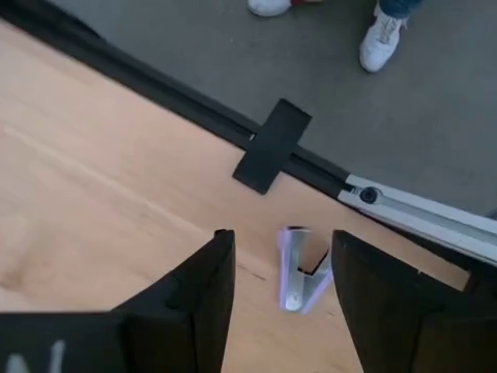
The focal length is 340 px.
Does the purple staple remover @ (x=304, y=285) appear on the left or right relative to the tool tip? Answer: Right.
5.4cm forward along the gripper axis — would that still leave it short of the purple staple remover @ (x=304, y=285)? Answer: Yes.
